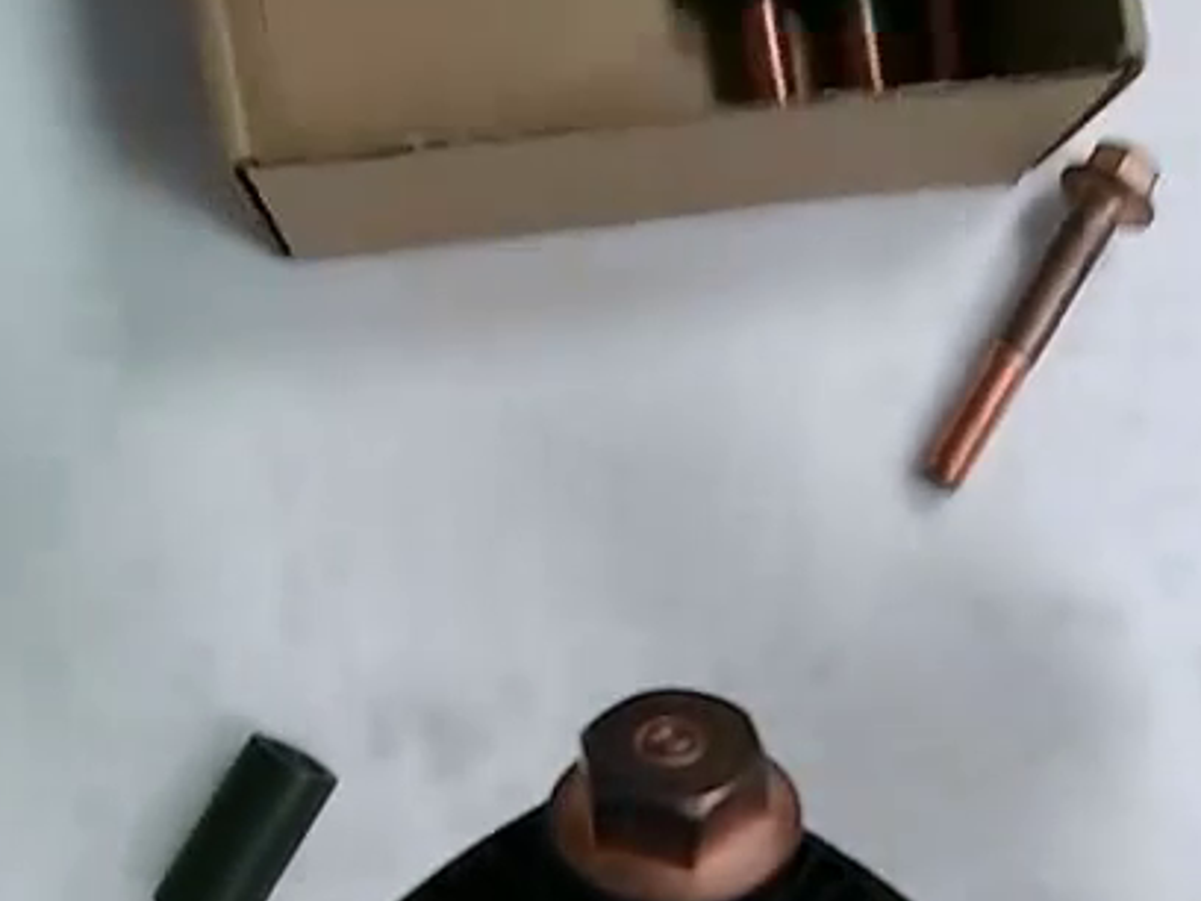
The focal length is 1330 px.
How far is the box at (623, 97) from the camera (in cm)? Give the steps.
Real size ≈ 14.8 cm
Opposite edges: (213, 97), (1111, 97)
Size in pixels = 1111 - 213 = 898 px
Distance = focal length * real size / size in pixels = 1330 * 14.8 / 898 = 21.9 cm
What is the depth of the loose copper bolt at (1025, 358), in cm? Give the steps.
Real size ≈ 7.2 cm
Opposite edges: (962, 483), (1133, 144)
Size in pixels = sqrt((1133 - 962)^2 + (483 - 144)^2) = 380 px
Distance = focal length * real size / size in pixels = 1330 * 7.2 / 380 = 25.2 cm
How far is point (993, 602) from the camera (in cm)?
27.4
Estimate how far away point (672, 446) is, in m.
0.264
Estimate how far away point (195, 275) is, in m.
0.250
